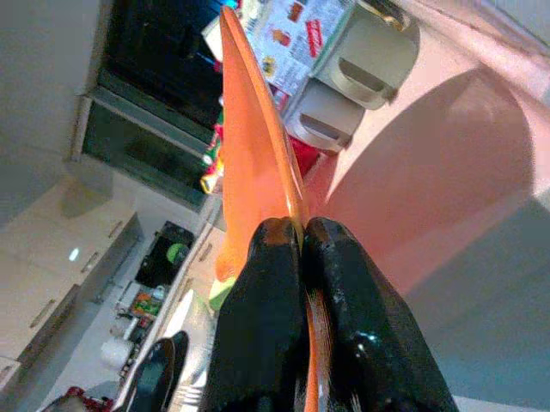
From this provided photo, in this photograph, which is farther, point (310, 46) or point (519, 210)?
point (310, 46)

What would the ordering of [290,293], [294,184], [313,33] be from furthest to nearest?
[313,33], [294,184], [290,293]

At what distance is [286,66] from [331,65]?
133 mm

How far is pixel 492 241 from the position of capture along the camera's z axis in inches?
5.84

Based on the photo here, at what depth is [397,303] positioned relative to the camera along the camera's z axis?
0.07 metres

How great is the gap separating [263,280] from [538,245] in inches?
5.34

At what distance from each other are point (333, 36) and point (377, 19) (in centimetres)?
4.4

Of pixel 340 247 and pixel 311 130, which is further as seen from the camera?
pixel 311 130

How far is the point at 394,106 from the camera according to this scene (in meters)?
0.32

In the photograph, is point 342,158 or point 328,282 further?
point 342,158

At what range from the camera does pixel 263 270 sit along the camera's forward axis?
0.223 feet

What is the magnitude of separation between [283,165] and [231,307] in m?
0.05

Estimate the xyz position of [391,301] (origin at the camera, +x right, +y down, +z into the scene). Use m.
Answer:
(0.022, 0.019, 0.065)

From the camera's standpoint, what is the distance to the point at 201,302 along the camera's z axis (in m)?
0.53

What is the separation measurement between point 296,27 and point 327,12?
4.0 centimetres

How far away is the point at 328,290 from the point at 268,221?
0.100 feet

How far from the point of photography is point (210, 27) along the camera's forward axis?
492 millimetres

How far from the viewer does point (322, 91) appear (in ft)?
1.25

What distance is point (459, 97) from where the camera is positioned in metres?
0.23

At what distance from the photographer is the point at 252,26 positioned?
1.408ft

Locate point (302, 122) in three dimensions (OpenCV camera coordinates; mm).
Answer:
(33, -89, 386)

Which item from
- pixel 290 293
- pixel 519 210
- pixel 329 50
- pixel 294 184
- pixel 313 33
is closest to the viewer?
pixel 290 293

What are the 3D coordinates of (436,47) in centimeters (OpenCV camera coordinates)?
(14.2, -13.4, 29.8)
